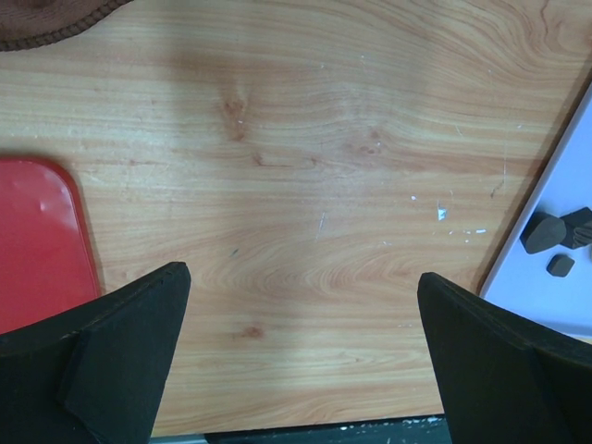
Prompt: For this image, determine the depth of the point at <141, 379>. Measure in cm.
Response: Estimated at 10.9 cm.

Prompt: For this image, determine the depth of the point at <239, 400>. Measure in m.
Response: The point at <239, 400> sits about 0.349 m away.

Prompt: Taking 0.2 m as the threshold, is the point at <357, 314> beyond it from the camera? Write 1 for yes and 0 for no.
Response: 1

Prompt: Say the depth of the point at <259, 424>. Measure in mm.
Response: It's roughly 367 mm from the lens.

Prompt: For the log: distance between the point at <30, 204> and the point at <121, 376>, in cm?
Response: My estimate is 19.5 cm.

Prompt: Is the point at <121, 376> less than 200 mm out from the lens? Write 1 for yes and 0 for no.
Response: 1

